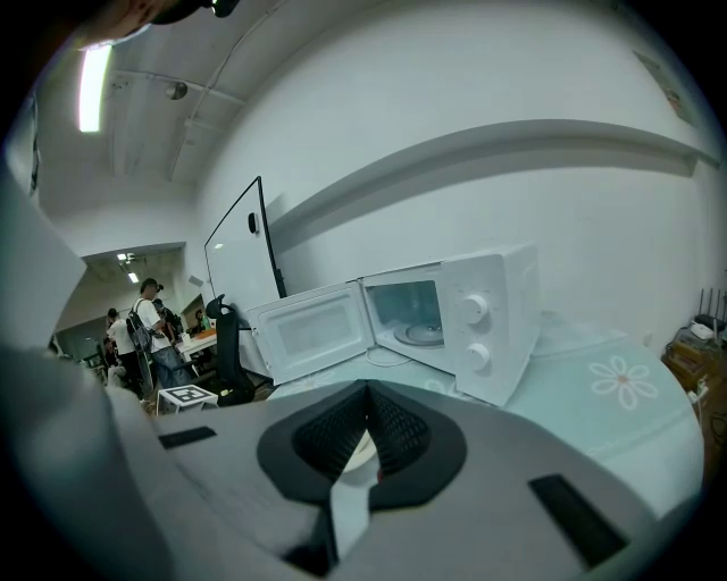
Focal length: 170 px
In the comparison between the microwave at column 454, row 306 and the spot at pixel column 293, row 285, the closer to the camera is the microwave at column 454, row 306.
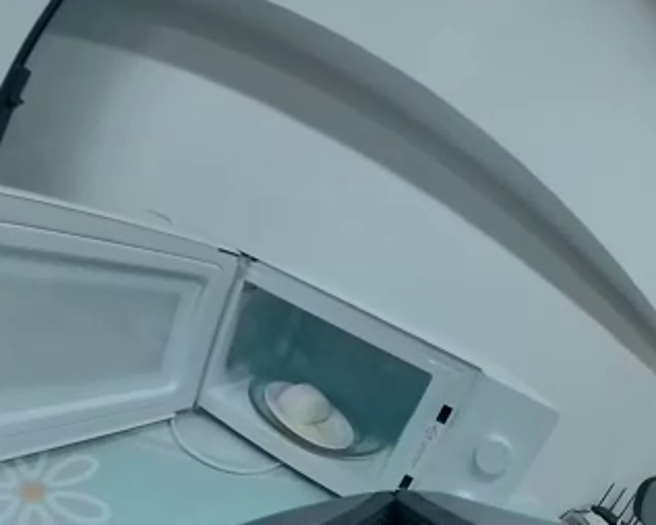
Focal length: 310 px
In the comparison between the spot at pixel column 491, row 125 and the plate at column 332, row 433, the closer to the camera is the plate at column 332, row 433.
